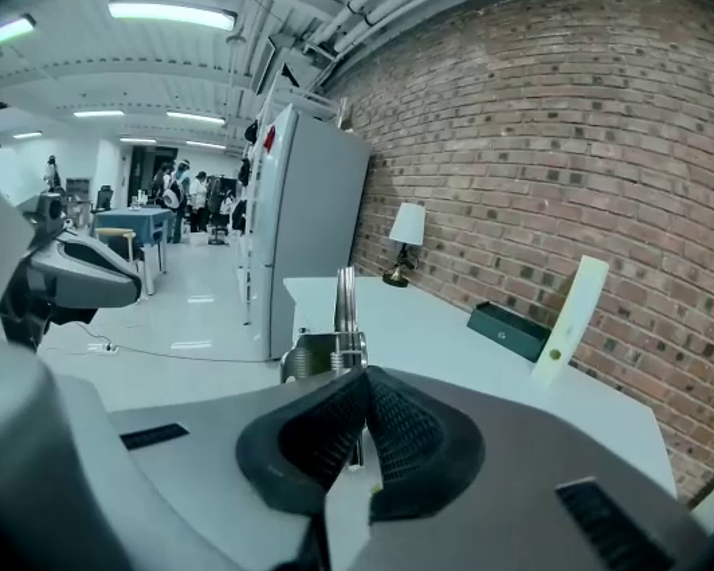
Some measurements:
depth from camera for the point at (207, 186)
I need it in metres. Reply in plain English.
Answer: Looking through the camera, the point at (207, 186) is about 3.556 metres away.
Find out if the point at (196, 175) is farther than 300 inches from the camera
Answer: No.
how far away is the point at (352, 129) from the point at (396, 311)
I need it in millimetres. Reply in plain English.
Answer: Going straight from the point at (396, 311) to the point at (352, 129) covers 1537 millimetres.
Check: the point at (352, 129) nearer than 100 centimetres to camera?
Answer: No.
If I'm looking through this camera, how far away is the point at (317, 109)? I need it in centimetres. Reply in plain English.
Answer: The point at (317, 109) is at a depth of 134.1 centimetres.
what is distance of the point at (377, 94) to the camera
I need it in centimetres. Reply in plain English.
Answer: The point at (377, 94) sits 111.8 centimetres from the camera.
